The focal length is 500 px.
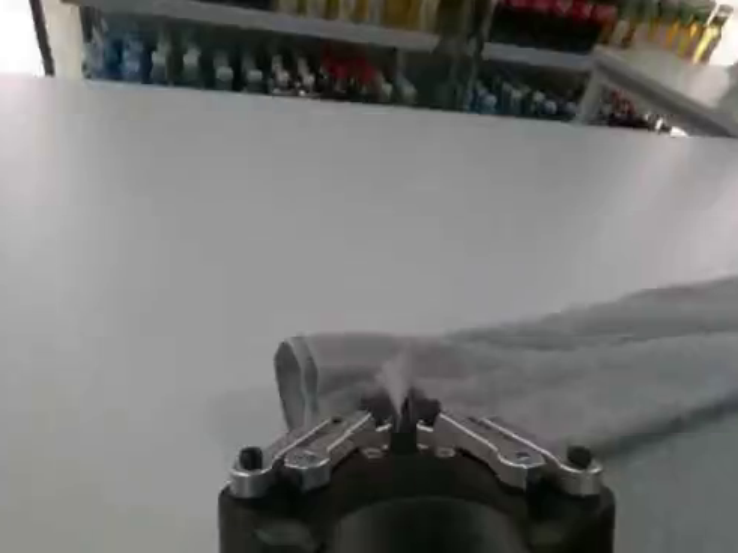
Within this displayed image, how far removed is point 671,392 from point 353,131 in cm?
39.2

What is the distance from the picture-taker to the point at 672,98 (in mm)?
1088

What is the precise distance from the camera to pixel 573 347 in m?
0.315

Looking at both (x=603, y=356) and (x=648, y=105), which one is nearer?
(x=603, y=356)

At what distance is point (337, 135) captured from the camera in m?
0.529

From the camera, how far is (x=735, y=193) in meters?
0.623

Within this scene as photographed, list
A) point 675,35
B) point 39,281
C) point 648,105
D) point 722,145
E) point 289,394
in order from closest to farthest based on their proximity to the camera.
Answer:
point 289,394
point 39,281
point 722,145
point 648,105
point 675,35

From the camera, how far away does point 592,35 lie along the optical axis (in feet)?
4.805

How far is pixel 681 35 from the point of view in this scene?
1.528 metres

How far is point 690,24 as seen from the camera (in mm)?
1519

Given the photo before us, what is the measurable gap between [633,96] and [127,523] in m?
1.380

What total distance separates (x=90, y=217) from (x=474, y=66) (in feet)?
3.759

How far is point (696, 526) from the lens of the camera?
23.7cm

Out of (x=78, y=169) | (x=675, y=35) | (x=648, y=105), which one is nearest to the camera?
(x=78, y=169)

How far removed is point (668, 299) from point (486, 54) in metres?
1.167

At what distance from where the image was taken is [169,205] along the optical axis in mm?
374

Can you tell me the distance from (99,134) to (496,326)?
1.239 feet

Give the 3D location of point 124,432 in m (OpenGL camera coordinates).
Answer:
(-0.112, -0.071, -0.224)

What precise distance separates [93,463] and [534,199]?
431mm

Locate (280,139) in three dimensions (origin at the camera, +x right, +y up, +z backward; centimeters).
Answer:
(-8.9, 13.7, -49.7)

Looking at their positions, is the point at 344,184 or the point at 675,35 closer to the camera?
the point at 344,184

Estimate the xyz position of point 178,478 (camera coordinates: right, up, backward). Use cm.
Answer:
(-8.2, -8.7, -21.2)

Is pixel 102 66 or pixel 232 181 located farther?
pixel 102 66
